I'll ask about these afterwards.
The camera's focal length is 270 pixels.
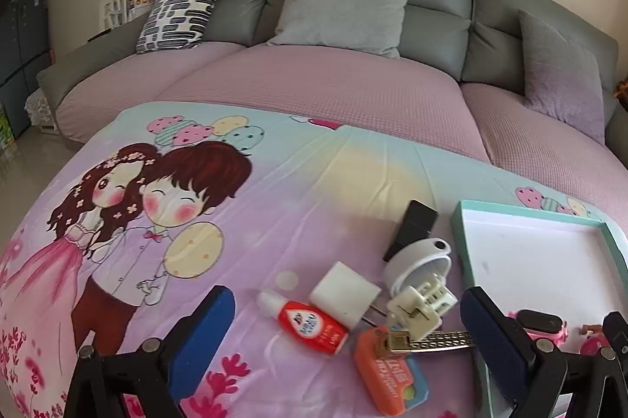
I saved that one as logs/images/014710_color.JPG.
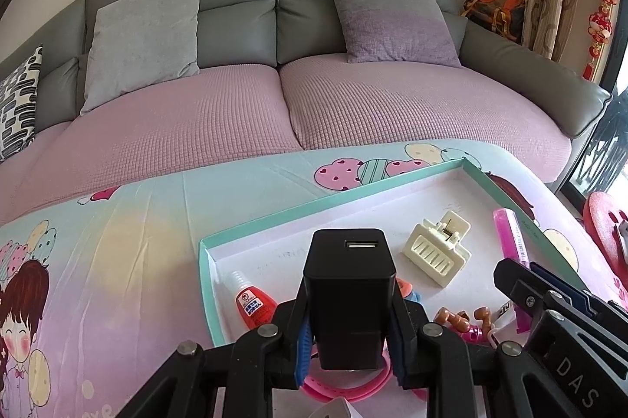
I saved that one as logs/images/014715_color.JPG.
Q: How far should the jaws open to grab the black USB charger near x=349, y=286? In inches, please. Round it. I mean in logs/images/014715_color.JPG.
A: 1 inch.
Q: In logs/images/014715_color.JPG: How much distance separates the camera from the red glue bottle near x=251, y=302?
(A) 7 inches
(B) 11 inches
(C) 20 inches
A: A
